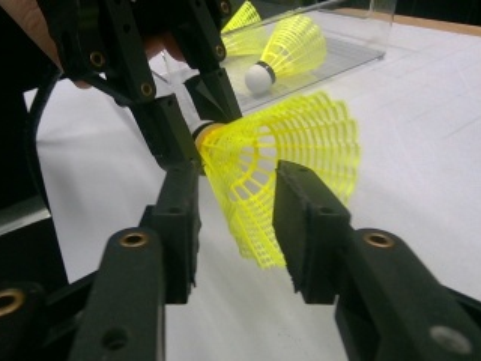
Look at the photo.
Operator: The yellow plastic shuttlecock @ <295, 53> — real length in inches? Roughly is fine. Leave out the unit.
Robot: 3
